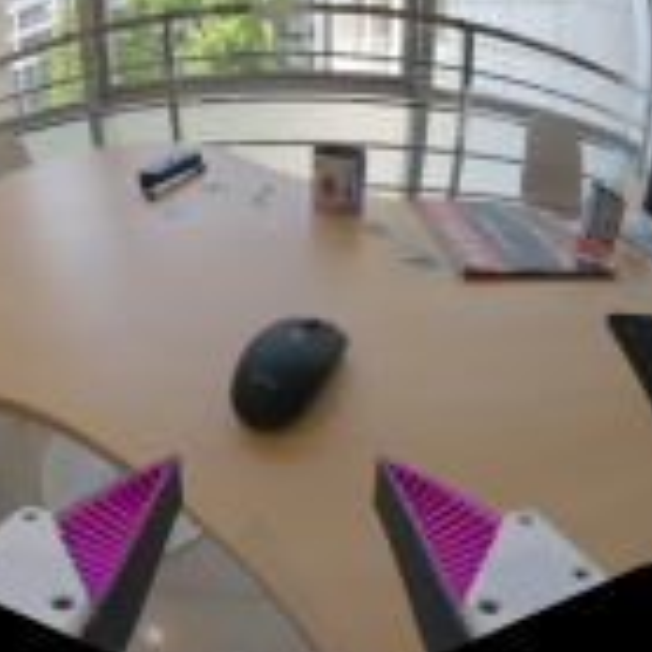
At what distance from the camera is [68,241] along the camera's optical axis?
46.7cm

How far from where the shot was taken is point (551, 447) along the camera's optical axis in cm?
26.5

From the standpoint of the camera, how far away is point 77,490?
3.051 feet

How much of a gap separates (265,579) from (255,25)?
6.098 ft

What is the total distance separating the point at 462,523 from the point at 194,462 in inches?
7.47

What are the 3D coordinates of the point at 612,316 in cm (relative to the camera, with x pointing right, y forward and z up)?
(34.1, 39.4, 0.8)

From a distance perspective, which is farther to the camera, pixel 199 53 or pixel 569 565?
pixel 199 53

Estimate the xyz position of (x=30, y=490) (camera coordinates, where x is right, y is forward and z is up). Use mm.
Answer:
(-835, 885, -492)

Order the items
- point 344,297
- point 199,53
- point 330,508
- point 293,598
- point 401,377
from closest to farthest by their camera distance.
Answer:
point 293,598 → point 330,508 → point 401,377 → point 344,297 → point 199,53

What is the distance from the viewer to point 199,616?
2.588 ft

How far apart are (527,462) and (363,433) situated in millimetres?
124

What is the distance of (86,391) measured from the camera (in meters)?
0.280

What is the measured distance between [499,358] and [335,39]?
5.567ft

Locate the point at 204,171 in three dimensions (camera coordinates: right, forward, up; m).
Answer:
(-0.209, 0.661, 0.272)

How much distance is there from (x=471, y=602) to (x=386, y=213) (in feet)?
1.730

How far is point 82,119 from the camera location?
1555 millimetres

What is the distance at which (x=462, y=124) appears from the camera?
5.439ft

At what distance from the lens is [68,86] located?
1459 mm

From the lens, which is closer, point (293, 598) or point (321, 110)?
point (293, 598)

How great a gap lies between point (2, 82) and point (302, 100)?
63.98 inches

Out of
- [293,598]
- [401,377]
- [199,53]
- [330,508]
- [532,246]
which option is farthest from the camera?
[199,53]

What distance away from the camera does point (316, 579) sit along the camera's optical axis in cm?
19.5

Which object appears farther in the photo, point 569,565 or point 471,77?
point 471,77
